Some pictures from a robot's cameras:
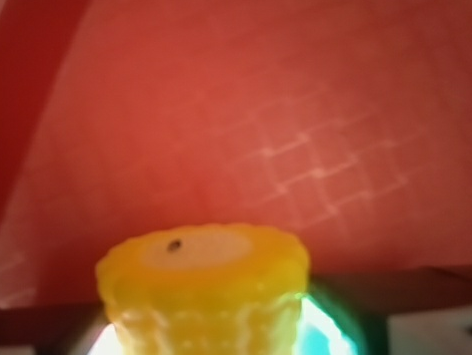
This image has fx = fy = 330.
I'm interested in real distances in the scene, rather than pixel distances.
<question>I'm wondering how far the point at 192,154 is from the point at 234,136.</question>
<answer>The real-world distance between the point at 234,136 and the point at 192,154 is approximately 0.4 in.</answer>
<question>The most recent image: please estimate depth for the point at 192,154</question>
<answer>The photo places the point at 192,154 at a depth of 3.1 in.</answer>
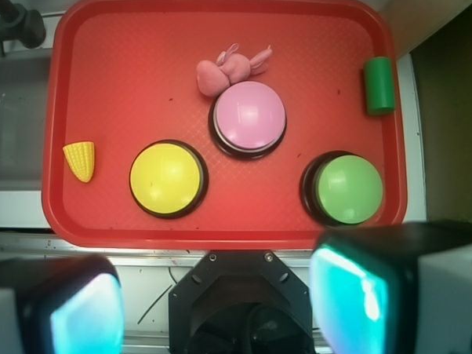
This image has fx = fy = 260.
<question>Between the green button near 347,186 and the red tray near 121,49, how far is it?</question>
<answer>The real-world distance between the red tray near 121,49 and the green button near 347,186 is approximately 11.7 in.</answer>
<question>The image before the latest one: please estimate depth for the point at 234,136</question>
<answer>The range from the camera to the point at 234,136 is 3.1 in.</answer>
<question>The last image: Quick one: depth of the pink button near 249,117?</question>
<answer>The estimated depth of the pink button near 249,117 from the camera is 10.3 in.</answer>
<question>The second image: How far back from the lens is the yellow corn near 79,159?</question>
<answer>In camera coordinates, the yellow corn near 79,159 has a depth of 10.0 in.</answer>
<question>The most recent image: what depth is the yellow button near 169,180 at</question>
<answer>The estimated depth of the yellow button near 169,180 from the camera is 9.8 in.</answer>
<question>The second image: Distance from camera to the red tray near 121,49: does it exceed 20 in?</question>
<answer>no</answer>
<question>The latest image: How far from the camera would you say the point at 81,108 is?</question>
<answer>From the look of it, the point at 81,108 is 11.1 in from the camera.</answer>
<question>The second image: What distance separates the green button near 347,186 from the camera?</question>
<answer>The estimated depth of the green button near 347,186 from the camera is 10.4 in.</answer>
